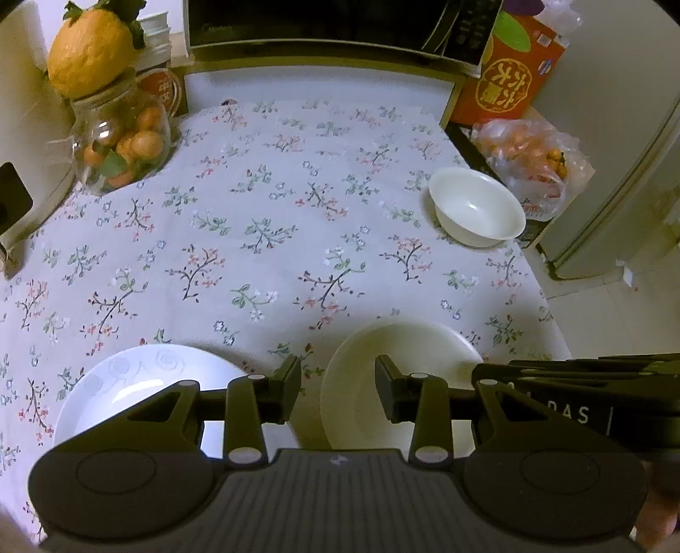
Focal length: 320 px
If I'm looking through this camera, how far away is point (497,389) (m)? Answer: I'd say 0.086 metres.
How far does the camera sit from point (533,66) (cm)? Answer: Around 50.6 centimetres.
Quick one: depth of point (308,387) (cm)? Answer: Looks like 23.2 centimetres.
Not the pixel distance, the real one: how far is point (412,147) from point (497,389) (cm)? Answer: Somewhere around 42.5 centimetres.
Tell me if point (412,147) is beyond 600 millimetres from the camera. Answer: No.
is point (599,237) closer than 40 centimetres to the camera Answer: No.
